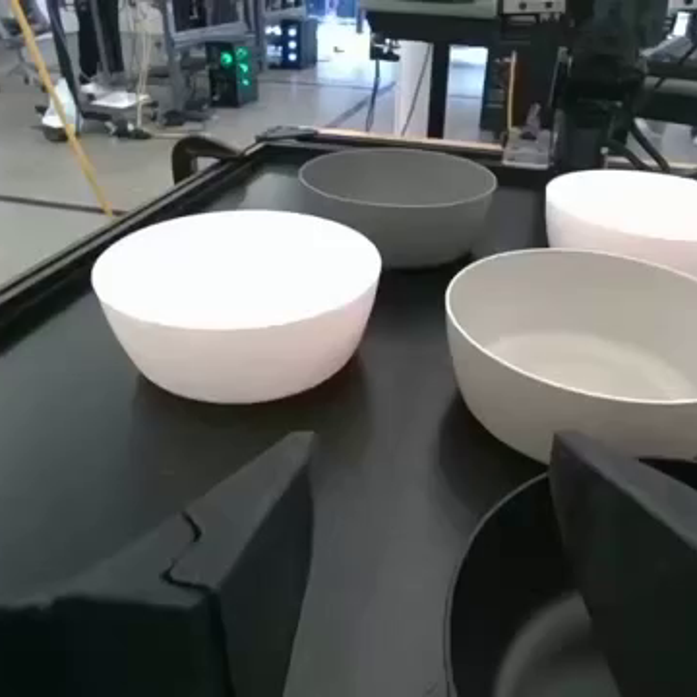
Q: depth from camera for the white bowl at (235,291)
I need it in cm. Digits only.
A: 42.0
Q: Which side of the fingers is the white bowl at (235,291) on, and how far over, in cm?
A: 10.9 left
